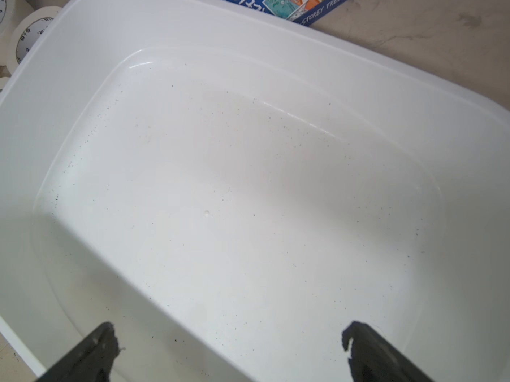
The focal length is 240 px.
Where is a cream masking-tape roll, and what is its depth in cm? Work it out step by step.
Pixel: (31, 27)
Opposite edges: (6, 61), (47, 7)
Span in the image = √((47 − 6)² + (61 − 7)²) = 68 px
Actual span ≈ 9.7 cm
Depth = focal length × actual span ÷ span in the image = 240 × 9.7 ÷ 68 = 34.2 cm
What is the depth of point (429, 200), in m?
0.24
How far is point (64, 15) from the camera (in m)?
0.28
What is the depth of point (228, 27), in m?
0.25
